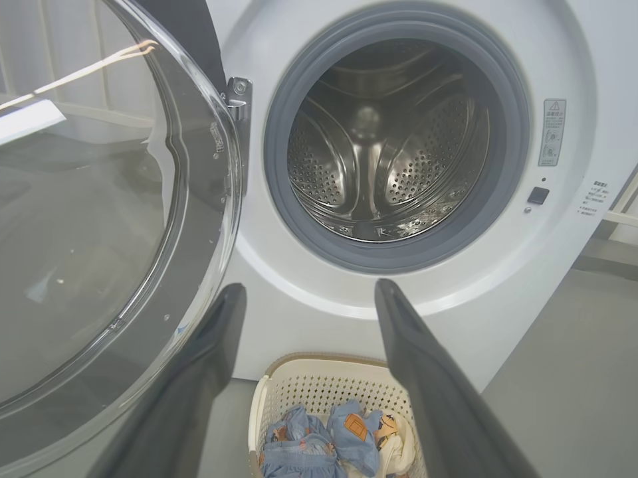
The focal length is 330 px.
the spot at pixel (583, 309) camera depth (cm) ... 107
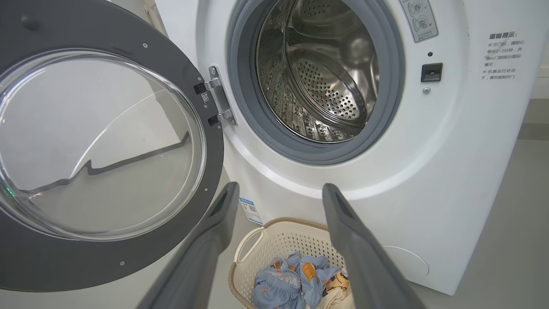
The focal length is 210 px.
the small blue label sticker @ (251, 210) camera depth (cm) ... 68
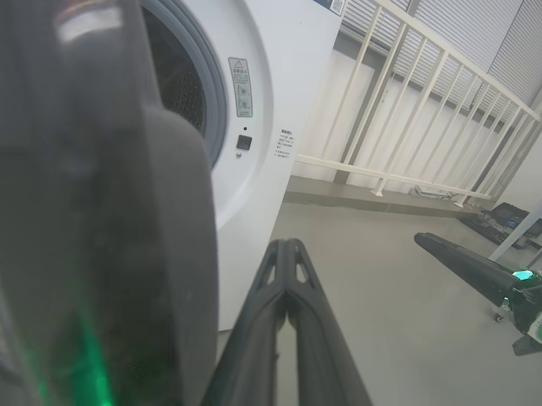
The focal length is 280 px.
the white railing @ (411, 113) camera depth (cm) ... 140
